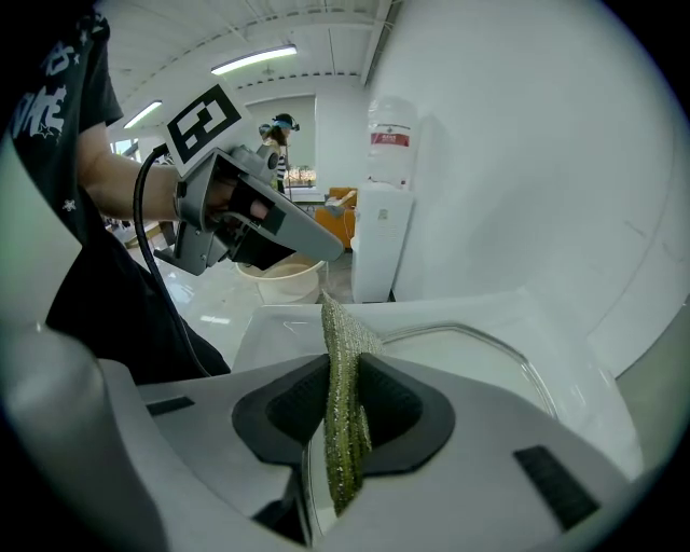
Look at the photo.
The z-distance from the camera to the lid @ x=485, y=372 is 15.1 cm.
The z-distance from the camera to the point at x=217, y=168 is 8.7 cm.
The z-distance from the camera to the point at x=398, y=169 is 78.0 cm.
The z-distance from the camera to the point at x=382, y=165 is 78.3 cm.
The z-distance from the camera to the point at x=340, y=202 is 186.3 cm.
